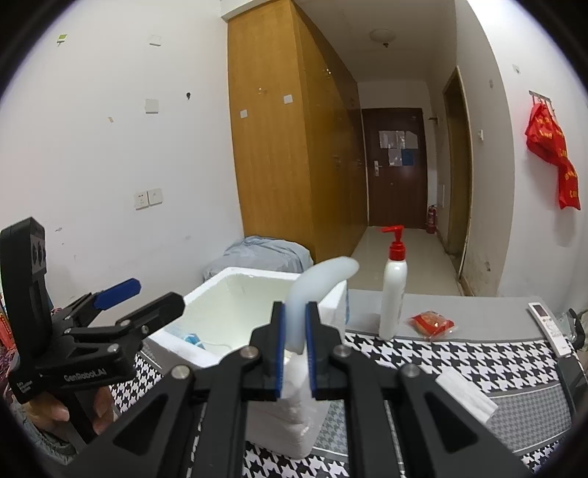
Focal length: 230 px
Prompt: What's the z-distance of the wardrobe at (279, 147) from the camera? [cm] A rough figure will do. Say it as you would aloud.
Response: one hundred thirty-seven centimetres

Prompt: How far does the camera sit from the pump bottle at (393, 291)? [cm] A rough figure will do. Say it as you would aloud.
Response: thirty-two centimetres

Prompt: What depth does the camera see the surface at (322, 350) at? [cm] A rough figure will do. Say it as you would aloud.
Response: eight centimetres

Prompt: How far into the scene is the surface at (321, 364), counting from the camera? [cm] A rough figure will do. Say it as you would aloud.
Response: seven centimetres

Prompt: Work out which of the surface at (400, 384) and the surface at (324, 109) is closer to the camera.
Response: the surface at (400, 384)

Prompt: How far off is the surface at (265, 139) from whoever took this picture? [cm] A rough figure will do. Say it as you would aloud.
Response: one hundred thirty-nine centimetres

